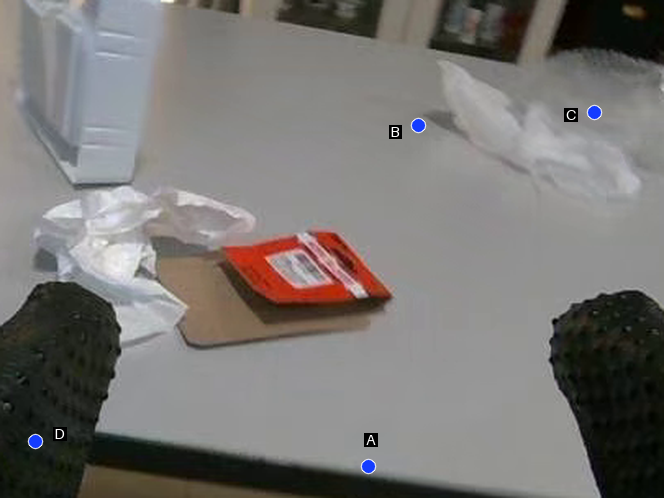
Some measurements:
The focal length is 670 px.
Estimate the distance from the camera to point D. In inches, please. Point D has a depth from the camera of 2.6 in.
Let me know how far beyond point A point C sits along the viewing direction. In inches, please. Taking point A as the reference, point C is farther away by 14.6 in.
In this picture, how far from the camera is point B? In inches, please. As far as I can tell, point B is 21.1 in from the camera.
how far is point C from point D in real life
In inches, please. The real-world distance between point D and point C is approximately 23.4 in.
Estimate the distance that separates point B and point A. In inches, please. A string stretched from point B to point A would measure 14.6 in.
